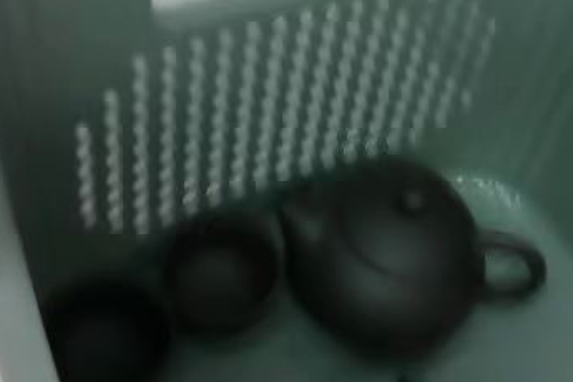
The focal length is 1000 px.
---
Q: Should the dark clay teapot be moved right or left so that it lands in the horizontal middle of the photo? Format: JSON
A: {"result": "left"}
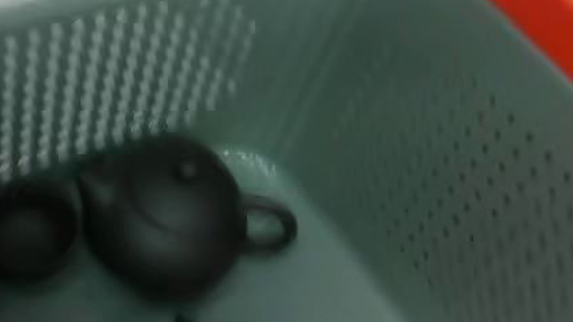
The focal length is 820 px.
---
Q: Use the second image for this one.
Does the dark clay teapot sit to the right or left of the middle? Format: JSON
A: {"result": "left"}
